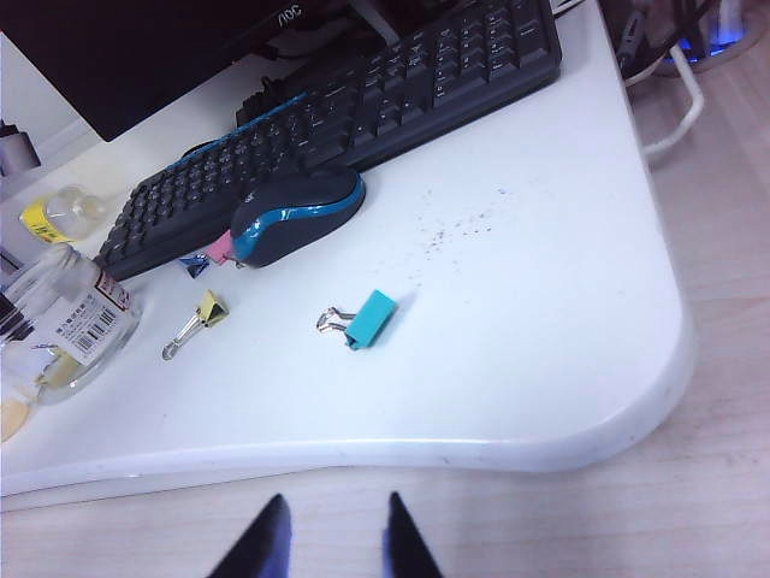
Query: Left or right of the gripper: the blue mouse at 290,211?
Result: left
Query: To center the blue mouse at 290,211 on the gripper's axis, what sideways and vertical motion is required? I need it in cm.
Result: 5.9 centimetres to the left, then 5.5 centimetres down
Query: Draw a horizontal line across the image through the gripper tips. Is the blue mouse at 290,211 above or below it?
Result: above
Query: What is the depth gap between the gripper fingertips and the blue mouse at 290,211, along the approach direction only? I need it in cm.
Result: 25.0 centimetres
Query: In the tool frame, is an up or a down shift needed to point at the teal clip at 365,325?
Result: down
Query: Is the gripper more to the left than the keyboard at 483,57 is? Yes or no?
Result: yes
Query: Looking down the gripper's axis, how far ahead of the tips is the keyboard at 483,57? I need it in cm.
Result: 32.0 centimetres
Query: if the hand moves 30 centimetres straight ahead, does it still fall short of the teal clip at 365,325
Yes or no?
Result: no
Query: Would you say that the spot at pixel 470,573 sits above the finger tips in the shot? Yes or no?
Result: no
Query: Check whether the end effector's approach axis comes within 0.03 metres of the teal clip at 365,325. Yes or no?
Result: no
